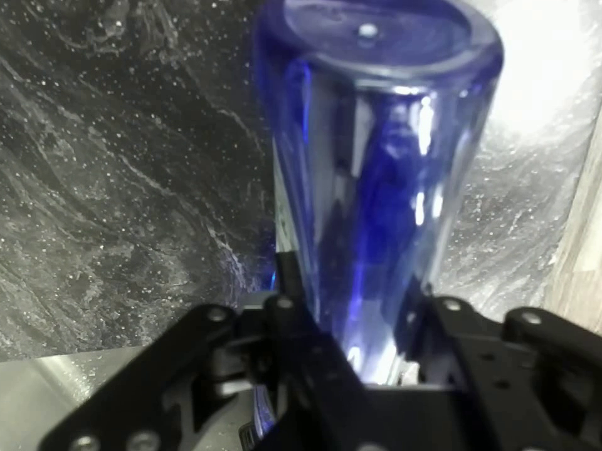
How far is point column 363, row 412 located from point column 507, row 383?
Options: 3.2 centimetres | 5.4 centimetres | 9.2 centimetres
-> 3.2 centimetres
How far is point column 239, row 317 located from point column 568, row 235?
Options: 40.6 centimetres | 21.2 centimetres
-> 21.2 centimetres
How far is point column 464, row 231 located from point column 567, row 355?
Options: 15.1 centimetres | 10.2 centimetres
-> 15.1 centimetres
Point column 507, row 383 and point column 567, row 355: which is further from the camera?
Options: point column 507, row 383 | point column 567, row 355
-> point column 567, row 355
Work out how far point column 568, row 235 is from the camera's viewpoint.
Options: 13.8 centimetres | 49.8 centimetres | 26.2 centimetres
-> 26.2 centimetres
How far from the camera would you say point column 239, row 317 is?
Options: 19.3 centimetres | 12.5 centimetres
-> 12.5 centimetres
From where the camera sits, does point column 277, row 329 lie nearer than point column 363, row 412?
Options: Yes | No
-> No
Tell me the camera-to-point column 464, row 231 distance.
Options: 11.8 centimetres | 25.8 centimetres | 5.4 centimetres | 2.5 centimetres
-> 25.8 centimetres
